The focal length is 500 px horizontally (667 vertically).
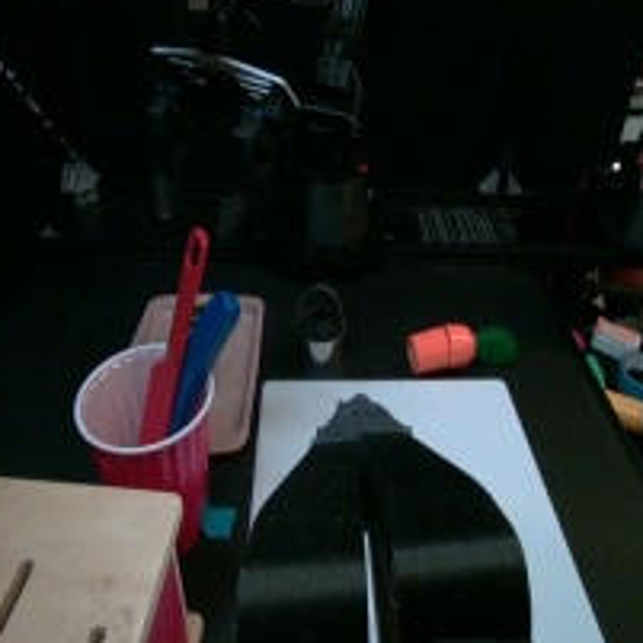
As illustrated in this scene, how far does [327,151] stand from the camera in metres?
0.650

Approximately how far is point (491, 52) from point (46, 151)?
0.677 meters

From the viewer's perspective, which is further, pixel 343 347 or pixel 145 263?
pixel 145 263

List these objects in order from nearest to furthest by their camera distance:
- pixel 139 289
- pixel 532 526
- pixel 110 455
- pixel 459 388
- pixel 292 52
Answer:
1. pixel 110 455
2. pixel 532 526
3. pixel 459 388
4. pixel 139 289
5. pixel 292 52

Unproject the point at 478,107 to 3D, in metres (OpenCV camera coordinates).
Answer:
(0.254, -0.260, 0.794)

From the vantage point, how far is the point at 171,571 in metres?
0.278

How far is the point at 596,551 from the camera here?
0.373 m

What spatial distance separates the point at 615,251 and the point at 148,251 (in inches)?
26.39

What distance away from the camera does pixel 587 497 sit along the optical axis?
0.410 meters

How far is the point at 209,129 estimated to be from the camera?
2.691 ft

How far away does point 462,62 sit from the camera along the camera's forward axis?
2.521 ft

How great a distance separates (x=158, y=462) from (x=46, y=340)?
0.338m

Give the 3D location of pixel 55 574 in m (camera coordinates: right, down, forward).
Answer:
(-0.135, 0.096, 0.252)

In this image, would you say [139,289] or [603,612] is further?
[139,289]

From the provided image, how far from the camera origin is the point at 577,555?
372mm

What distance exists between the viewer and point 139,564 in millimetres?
255

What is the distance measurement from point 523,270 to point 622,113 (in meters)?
0.310

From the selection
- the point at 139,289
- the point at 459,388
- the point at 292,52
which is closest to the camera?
the point at 459,388

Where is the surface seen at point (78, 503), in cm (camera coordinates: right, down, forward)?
(-13.7, 7.7, 28.1)

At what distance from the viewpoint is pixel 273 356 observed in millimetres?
551

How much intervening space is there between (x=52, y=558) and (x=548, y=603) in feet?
1.060

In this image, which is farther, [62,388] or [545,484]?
[62,388]

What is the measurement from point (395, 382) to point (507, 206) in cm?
43.5
